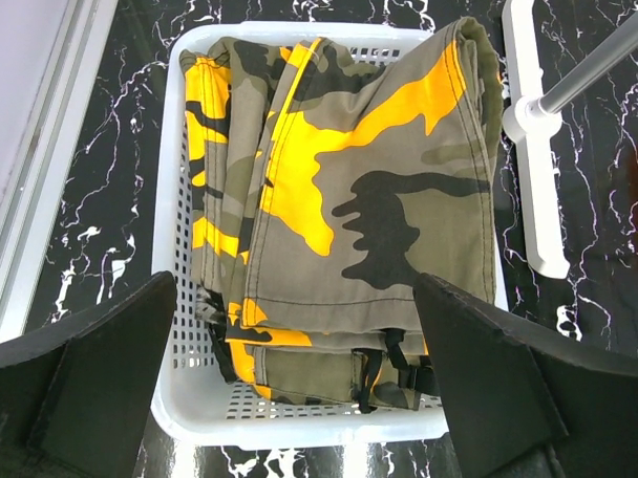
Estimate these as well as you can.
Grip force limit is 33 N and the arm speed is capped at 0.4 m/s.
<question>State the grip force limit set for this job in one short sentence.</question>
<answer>The grip force limit is 33 N.</answer>
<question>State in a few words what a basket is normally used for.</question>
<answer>Holding or carrying items</answer>
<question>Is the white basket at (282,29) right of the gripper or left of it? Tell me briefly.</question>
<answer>Left, I think.</answer>
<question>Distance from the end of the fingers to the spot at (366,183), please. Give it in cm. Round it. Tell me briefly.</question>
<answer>About 21 centimetres from the spot at (366,183).</answer>
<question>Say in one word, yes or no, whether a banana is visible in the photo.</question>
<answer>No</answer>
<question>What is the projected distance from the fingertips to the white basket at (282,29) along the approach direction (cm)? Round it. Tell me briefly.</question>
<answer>Close to 30 centimetres.</answer>
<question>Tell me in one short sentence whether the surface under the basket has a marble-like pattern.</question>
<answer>Yes, the surface has a marble-like pattern.</answer>
